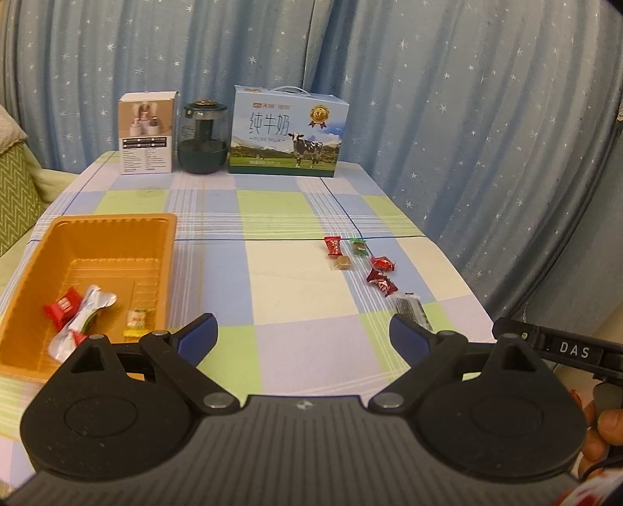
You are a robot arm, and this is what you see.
Question: Tell me how far into the scene the orange tray at x=113, y=230 sits, measured from the camera.
Answer: 363 mm

Question: The crumpled white wrapper at x=84, y=317 and the spot at pixel x=87, y=142: distance?
Answer: 1107 mm

Question: What's the distance to the small box at x=147, y=132 from the camera position?
Answer: 556 mm

Question: farther from camera: the milk carton at x=286, y=132 than the crumpled white wrapper at x=84, y=317?
Answer: yes

Question: Camera distance of the red candy at x=62, y=308?
Answer: 256 mm

Question: Give the depth of the tabletop at x=280, y=296 relative to the camera.
Answer: 399 mm

